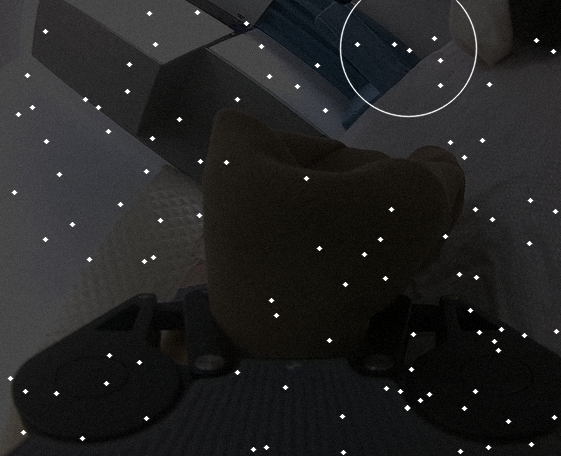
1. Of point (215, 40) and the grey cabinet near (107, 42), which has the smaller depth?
grey cabinet near (107, 42)
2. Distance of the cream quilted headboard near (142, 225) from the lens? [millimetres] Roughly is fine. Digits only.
1192
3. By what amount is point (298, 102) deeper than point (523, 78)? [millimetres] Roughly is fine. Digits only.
1350
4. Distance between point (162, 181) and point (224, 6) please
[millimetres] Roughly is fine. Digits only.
1536
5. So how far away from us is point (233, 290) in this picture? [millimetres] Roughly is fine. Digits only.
79
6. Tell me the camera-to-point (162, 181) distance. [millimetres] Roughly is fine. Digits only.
1360
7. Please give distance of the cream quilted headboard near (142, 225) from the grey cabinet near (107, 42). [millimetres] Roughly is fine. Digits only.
920
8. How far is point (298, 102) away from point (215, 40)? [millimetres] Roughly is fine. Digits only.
644
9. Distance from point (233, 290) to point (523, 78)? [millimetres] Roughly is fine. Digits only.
438
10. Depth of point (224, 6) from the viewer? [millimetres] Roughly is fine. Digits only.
1754
